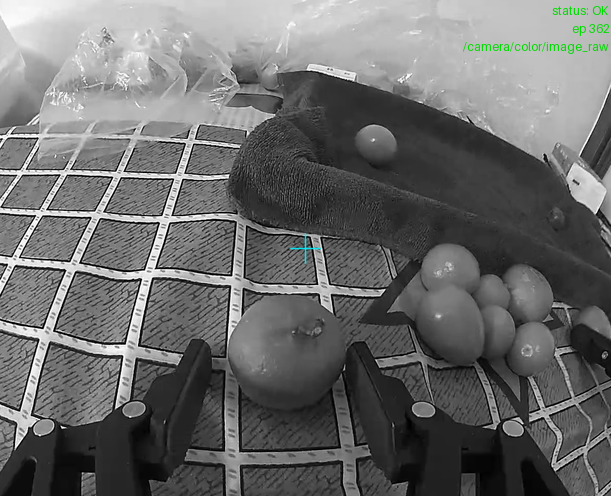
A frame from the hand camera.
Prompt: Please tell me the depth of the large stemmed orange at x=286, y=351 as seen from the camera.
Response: The camera is 4 in from the large stemmed orange at x=286, y=351.

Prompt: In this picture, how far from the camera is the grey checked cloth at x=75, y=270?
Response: 5 in or so.

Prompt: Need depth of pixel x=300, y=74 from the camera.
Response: Roughly 11 in.

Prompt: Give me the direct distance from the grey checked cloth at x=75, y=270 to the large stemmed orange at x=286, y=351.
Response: 4 in

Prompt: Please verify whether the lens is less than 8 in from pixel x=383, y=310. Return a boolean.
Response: True

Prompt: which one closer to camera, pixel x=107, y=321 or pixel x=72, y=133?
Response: The nearer one is pixel x=107, y=321.

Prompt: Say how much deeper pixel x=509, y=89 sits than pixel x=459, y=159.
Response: Estimated 2 in.

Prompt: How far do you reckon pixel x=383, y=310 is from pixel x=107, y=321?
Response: About 5 in.

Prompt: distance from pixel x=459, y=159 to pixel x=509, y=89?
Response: They're about 8 in apart.

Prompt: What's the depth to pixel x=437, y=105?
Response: That's 13 in.

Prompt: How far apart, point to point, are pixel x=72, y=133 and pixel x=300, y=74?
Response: Close to 9 in.

